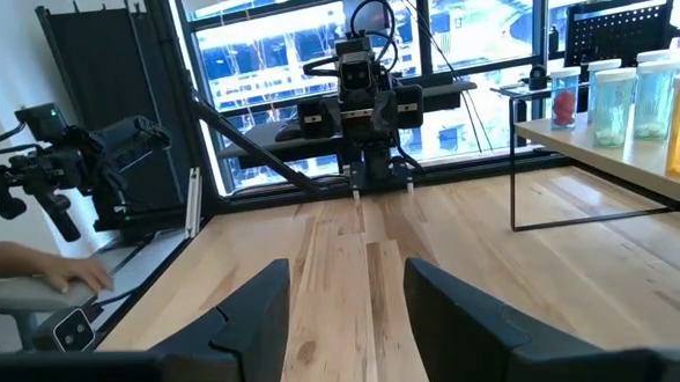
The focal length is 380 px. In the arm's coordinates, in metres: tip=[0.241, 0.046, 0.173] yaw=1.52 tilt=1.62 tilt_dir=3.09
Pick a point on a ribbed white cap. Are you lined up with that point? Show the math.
Ribbed white cap: at (619, 74)
Where the gripper would land if it went straight down: below the picture
Gap right in the picture ≈ 0.243 m
Gap up in the picture ≈ 0.228 m
Picture right, in the arm's axes = (cos(yaw), sin(yaw)) = (cos(1.52), sin(1.52)) = (0.051, 0.999)
Picture up, in the arm's axes = (-sin(yaw), cos(yaw)) = (-0.999, 0.051)
Move = gap right * picture right + gap up * picture up = 0.243 * (0.051, 0.999) + 0.228 * (-0.999, 0.051) = (-0.215, 0.254) m
New position = tip + move = (0.241, 0.046) + (-0.215, 0.254) = (0.026, 0.300) m
Distance to move = sqrt((-0.215)^2 + 0.254^2) = 0.333 m
Lined up (within 0.02 m)? 0.333 >= 0.02, so no
